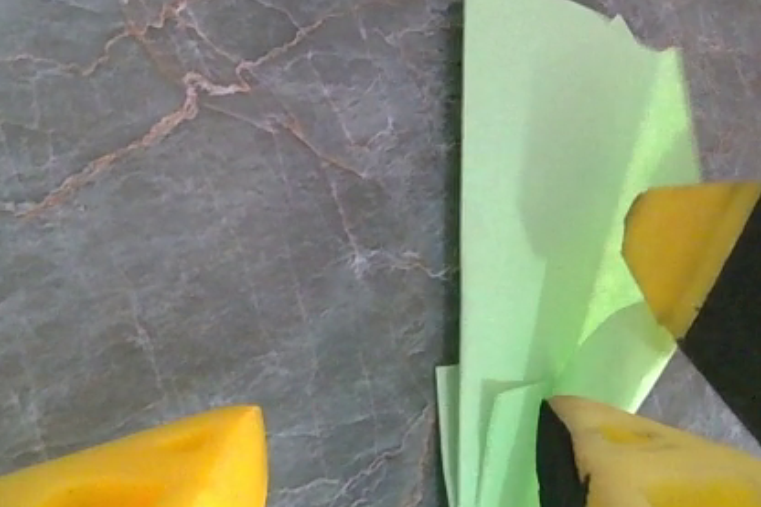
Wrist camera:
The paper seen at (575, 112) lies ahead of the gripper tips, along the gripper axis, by 5.2in.
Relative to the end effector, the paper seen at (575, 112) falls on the right.
